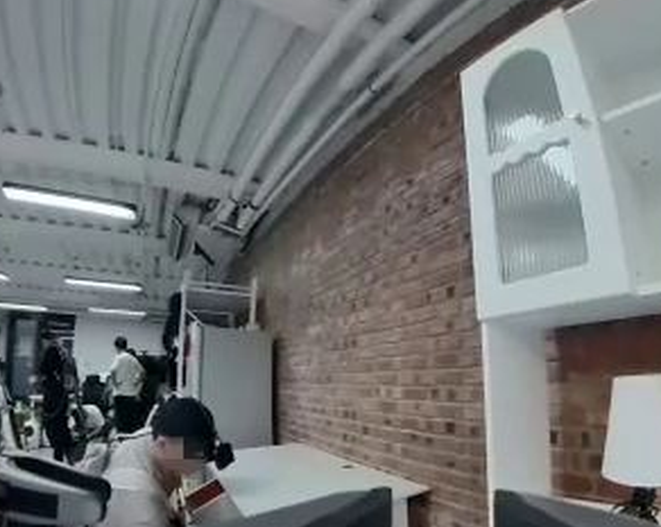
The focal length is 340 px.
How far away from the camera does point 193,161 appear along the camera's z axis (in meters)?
3.190

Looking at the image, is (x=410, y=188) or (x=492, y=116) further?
(x=410, y=188)

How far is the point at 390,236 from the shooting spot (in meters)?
1.538

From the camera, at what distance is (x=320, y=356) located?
1.990 m

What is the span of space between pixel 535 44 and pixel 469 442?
1.122 m

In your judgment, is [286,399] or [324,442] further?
[286,399]

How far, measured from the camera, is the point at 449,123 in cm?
132.9

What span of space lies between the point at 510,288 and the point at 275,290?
249.1cm

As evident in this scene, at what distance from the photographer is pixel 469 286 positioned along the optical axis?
41.85 inches

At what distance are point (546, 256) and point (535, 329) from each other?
280 millimetres

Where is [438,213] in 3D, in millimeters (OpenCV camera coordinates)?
(401, -200, 1278)

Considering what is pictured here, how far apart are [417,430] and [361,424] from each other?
0.415m

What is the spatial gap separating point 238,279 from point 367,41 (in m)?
3.166

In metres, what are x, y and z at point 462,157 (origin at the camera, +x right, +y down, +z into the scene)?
(0.472, -0.414, 1.214)

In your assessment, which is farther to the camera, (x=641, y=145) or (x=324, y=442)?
(x=324, y=442)

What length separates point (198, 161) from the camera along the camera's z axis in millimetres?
3174

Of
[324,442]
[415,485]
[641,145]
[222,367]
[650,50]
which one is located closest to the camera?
[641,145]

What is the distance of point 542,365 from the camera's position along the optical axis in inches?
26.81

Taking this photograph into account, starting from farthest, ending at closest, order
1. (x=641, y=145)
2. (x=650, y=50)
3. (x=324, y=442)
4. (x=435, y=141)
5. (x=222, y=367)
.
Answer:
(x=222, y=367)
(x=324, y=442)
(x=435, y=141)
(x=650, y=50)
(x=641, y=145)

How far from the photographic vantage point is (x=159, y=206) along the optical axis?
400.2 cm

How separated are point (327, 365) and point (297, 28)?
186.7 centimetres

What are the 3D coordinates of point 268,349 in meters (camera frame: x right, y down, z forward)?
(-0.481, 0.629, 2.599)

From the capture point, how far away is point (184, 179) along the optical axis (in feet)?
10.578
